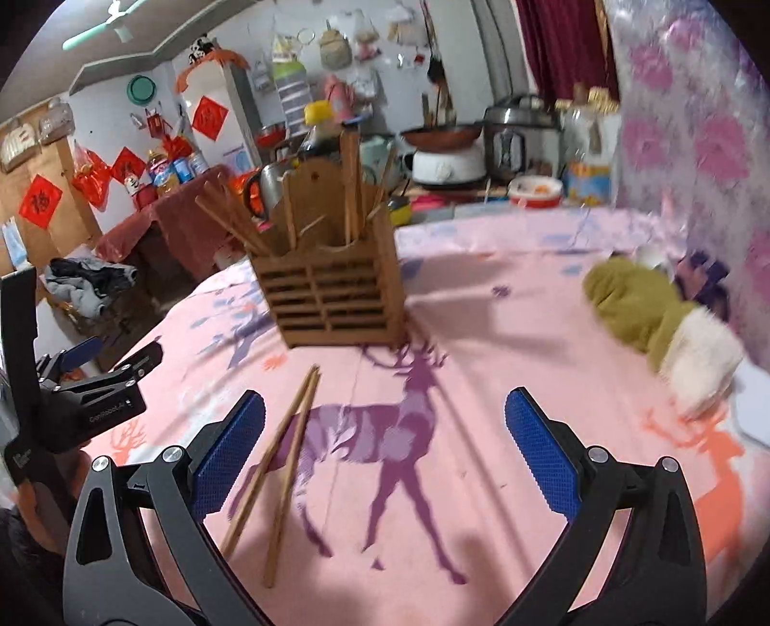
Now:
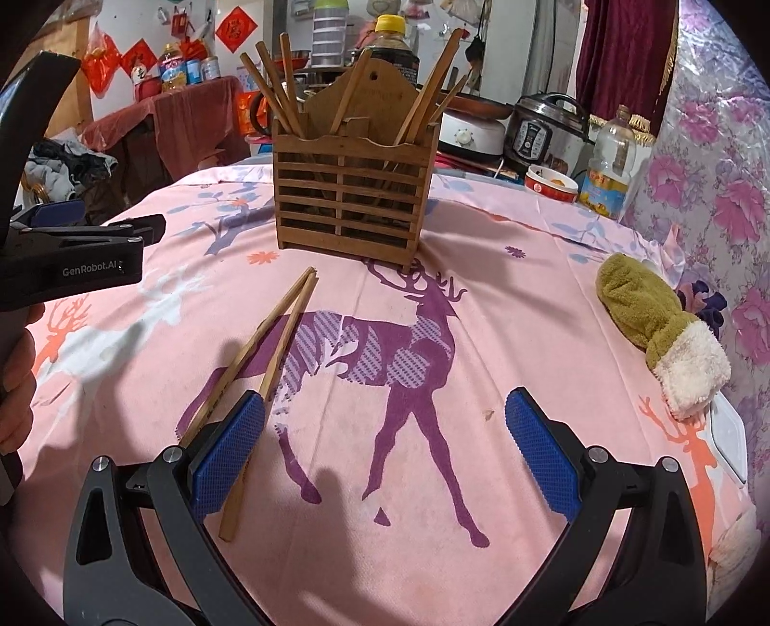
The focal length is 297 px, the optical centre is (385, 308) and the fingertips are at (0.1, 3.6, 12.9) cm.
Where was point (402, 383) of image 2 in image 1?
[391, 457]
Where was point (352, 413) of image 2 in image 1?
[352, 488]
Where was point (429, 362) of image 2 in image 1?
[413, 434]
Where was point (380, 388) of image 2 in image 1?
[374, 464]
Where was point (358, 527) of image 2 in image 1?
[360, 572]
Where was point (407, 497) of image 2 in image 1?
[397, 547]
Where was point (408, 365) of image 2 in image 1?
[396, 440]
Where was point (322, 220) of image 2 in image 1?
[313, 321]
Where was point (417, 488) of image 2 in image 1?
[405, 540]
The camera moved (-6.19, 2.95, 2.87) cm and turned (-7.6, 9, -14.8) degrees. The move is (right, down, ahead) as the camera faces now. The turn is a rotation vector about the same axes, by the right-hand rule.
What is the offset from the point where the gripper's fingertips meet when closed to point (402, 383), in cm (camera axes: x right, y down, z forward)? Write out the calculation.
Match in image 1: (391, 457)
Lens distortion: small
With the camera's turn undone = (391, 457) rotated by (7.6, -9, 14.8) degrees = (313, 404)
Parallax in x = 313 - 402 = -89 px
Pixels from centre = 313 - 385 = -72 px
Depth = (focal length · move right - pixels from centre · move ahead) / parallax = (297 · (-6.19) - (-72) · 2.87) / (-89) = (-1838.43 - (-206.64)) / (-89) = -1631.79 / (-89) = 18.3 cm
Right of the camera ≈ 1.0 cm
Down from the camera ≈ 4.8 cm
Offset = (right, down, depth) - fingertips = (1.0, 4.8, 18.3) - (0.1, 3.6, 12.9) = (0.9, 1.2, 5.4) cm
Between the fingers? no
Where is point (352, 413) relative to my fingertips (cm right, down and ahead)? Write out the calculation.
Match in image 1: (352, 488)
Lens distortion: too large to triangulate
Estimated depth ≈ 15.8 cm
Right of the camera ≈ -1.9 cm
Down from the camera ≈ 5.9 cm
Offset = (right, down, depth) - fingertips = (-1.9, 5.9, 15.8) - (0.1, 3.6, 12.9) = (-2.0, 2.3, 2.9) cm
Between the fingers? no
